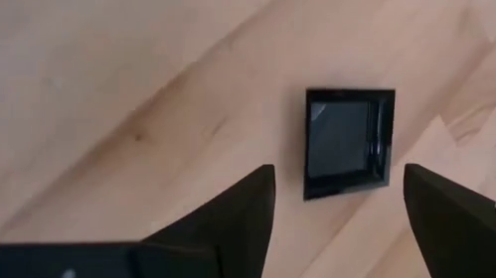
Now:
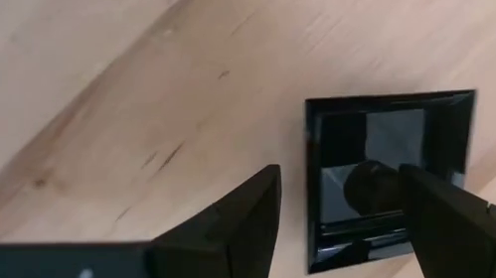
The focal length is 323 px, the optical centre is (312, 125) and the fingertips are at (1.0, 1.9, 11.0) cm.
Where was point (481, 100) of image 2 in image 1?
[398, 98]
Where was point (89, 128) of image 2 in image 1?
[173, 103]
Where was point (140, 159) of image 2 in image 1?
[200, 127]
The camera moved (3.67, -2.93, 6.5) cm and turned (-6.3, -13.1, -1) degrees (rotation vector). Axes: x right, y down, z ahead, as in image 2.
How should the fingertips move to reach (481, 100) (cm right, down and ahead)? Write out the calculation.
Same point in image 1: (398, 98)
Lens distortion: small
Without the rotation = (398, 98) rotated by (6.3, 13.1, 1) degrees = (487, 60)
Shift in y = 60 − 100 = -40 px
Pixels from centre = 60 − 125 = -65 px
Depth = (focal length × move down − pixels from centre × move ahead) / shift = (323 × (-2.93) − (-65) × 6.5) / (-40) = (-946.39 − (-422.5)) / (-40) = -523.89 / (-40) = 13.1 cm
Right of the camera = (x − centre x) × depth / focal length = (481 − 312) × 13.1 / 323 = 6.9 cm
Down from the camera = (y − centre y) × depth / focal length = (100 − 125) × 13.1 / 323 = -1.0 cm
Offset = (right, down, depth) − fingertips = (6.9, -1.0, 13.1) − (1.0, 1.9, 11.0) = (5.9, -2.9, 2.1) cm
Would closing now pinch that exact spot? no
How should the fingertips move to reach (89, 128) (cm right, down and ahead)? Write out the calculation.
Same point in image 1: (173, 103)
Lens distortion: small
Without the rotation = (173, 103) rotated by (6.3, 13.1, 1) degrees = (253, 68)
Shift in x = 253 − 89 = 164 px
Pixels from centre = 253 − 312 = -59 px
Depth = (focal length × move right − pixels from centre × move ahead) / shift = (323 × 3.67 − (-59) × 6.5) / 164 = (1185.41 − (-383.5)) / 164 = 1568.91 / 164 = 9.6 cm
Right of the camera = (x − centre x) × depth / focal length = (89 − 312) × 9.6 / 323 = -6.6 cm
Down from the camera = (y − centre y) × depth / focal length = (128 − 125) × 9.6 / 323 = 0.1 cm
Offset = (right, down, depth) − fingertips = (-6.6, 0.1, 9.6) − (1.0, 1.9, 11.0) = (-7.6, -1.8, -1.4) cm
Would closing now pinch that exact spot? no
